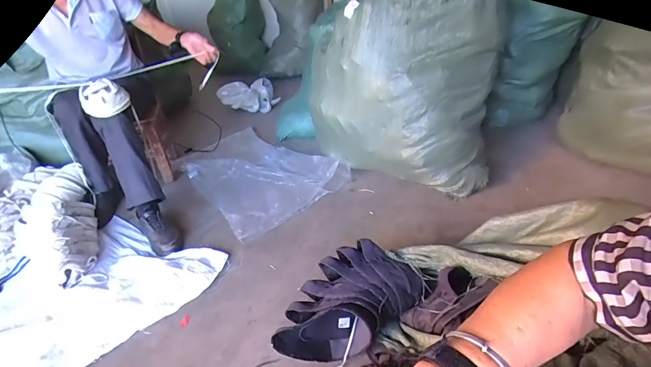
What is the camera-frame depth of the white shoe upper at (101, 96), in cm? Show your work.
Edges: (78, 98), (130, 98)
True size across the line of sight ≈ 17.3 cm
Size in the image = 130 - 78 = 52 px
Focal length ≈ 340 px
Depth = focal length × true size / size in the image = 340 × 17.3 / 52 = 113.1 cm
